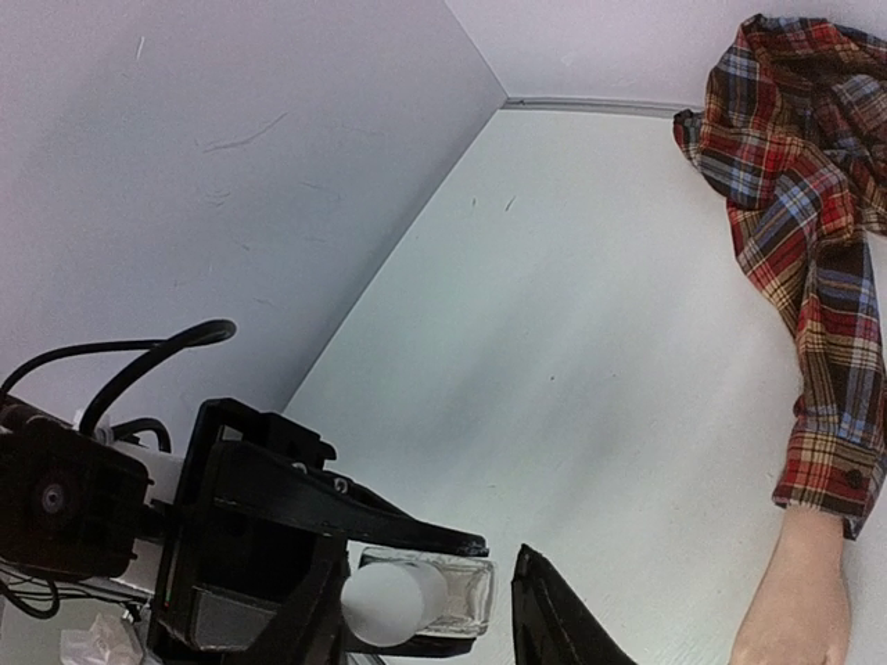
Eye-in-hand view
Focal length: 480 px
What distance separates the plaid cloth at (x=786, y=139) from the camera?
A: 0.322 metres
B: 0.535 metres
A: 0.322 metres
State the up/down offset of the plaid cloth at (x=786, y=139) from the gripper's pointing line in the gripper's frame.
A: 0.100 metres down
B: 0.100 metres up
B: 0.100 metres up
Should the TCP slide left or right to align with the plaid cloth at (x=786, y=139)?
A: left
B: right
B: right
